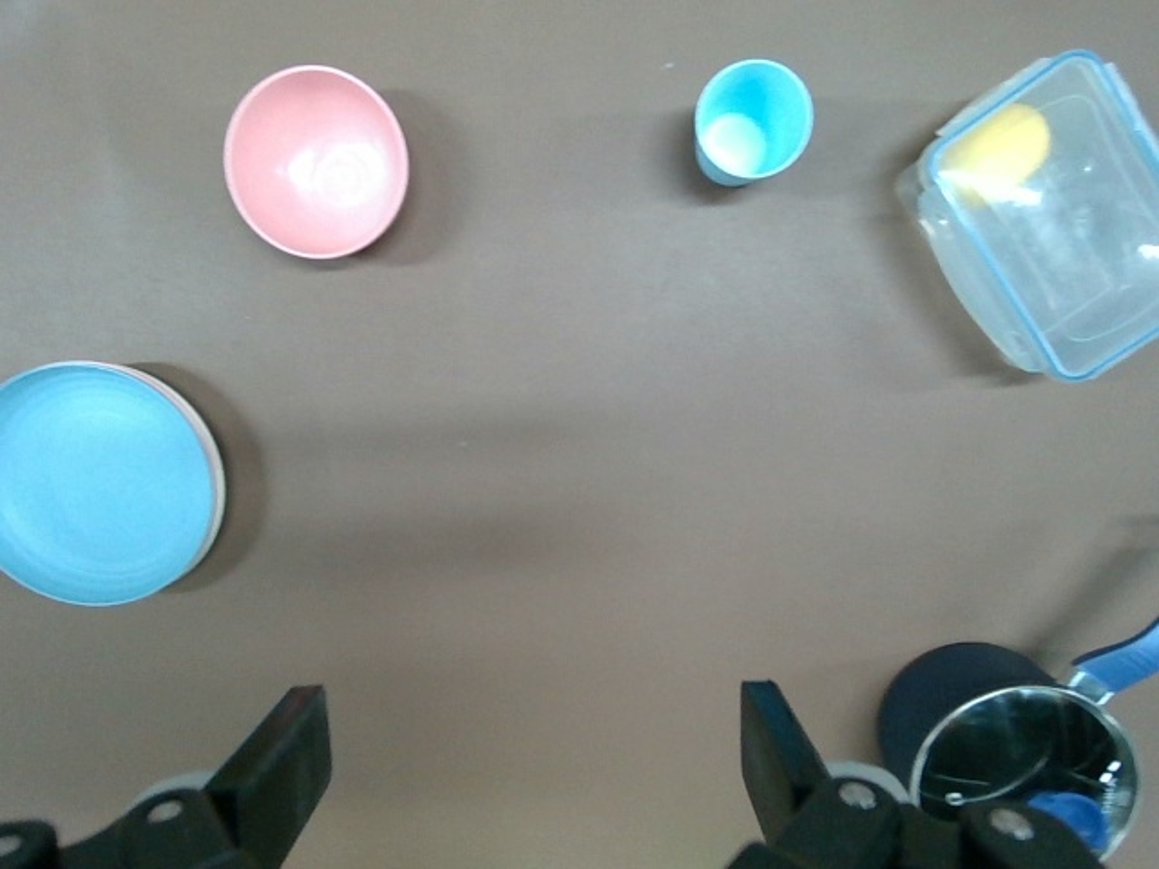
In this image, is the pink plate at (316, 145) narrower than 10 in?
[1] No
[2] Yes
2
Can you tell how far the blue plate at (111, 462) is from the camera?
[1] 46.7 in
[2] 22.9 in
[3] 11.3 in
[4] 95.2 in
2
